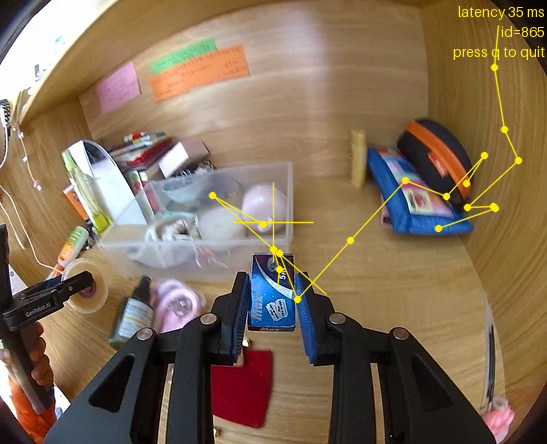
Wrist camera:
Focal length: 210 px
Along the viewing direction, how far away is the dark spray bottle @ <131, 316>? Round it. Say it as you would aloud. Fifteen centimetres
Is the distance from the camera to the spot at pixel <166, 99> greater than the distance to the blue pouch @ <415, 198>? Yep
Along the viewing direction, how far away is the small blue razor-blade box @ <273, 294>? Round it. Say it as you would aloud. Eleven centimetres
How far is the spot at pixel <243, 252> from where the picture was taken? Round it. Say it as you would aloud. Nineteen centimetres
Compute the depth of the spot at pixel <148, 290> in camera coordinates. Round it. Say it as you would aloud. Twenty centimetres
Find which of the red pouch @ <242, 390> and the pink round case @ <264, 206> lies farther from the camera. The pink round case
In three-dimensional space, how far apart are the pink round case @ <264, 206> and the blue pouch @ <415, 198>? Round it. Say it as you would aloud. Nineteen centimetres
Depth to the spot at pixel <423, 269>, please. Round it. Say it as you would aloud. Twenty centimetres
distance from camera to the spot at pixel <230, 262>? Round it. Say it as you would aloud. Twenty-one centimetres
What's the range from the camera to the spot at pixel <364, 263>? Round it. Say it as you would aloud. Twenty-three centimetres
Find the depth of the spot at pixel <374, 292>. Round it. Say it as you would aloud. Twenty centimetres
